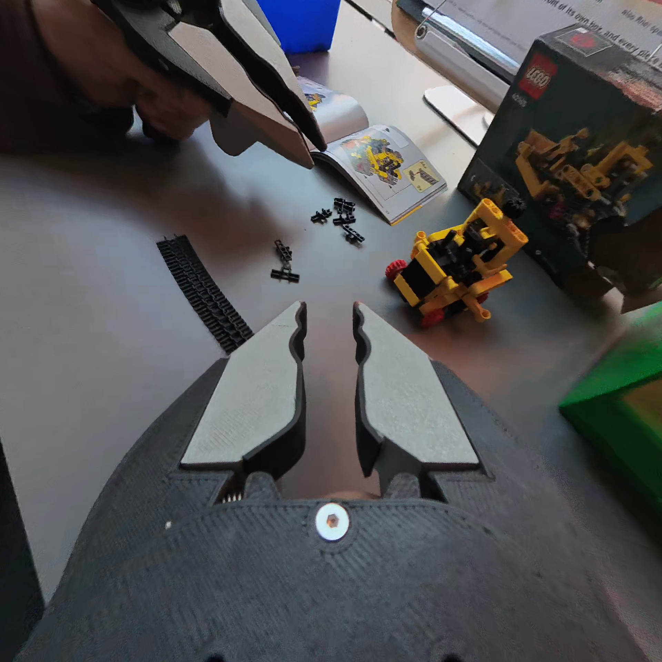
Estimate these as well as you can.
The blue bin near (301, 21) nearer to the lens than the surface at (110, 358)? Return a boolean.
false
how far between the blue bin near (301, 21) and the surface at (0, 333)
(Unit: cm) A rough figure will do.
Close to 46 centimeters.
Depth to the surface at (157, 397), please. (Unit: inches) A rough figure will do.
6 inches or so.
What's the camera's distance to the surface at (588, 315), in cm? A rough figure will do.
Looks like 25 centimeters.
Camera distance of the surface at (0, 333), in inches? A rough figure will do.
6 inches from the camera.
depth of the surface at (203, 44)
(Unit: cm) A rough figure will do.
Somewhere near 16 centimeters.
